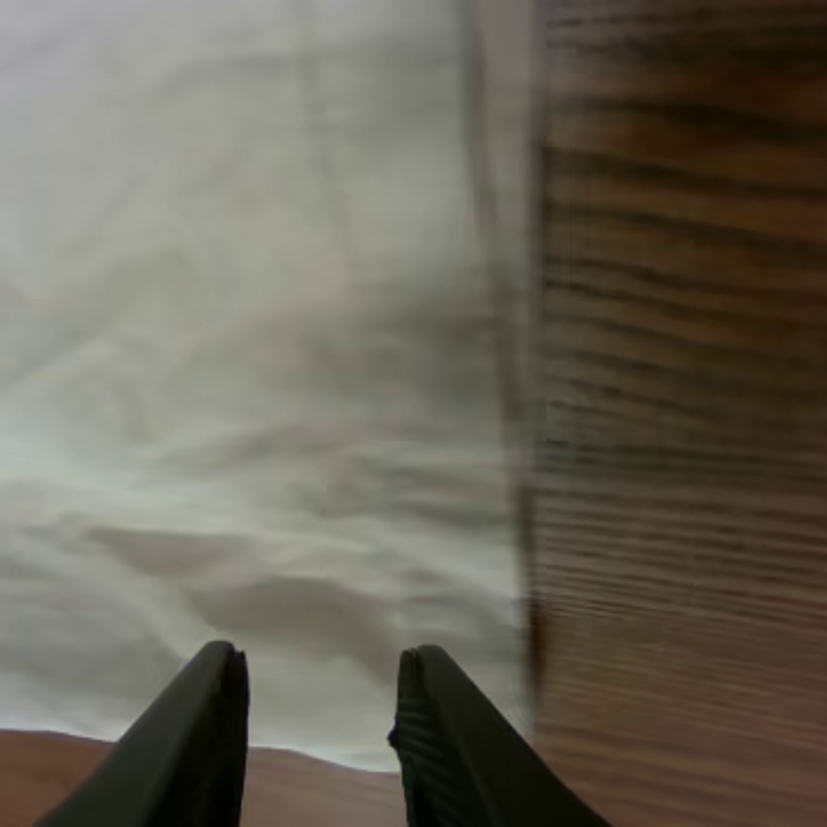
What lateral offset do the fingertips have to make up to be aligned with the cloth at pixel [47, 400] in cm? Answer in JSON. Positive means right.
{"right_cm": -7.3}
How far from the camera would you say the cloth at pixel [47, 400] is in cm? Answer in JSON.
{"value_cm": 19.7}
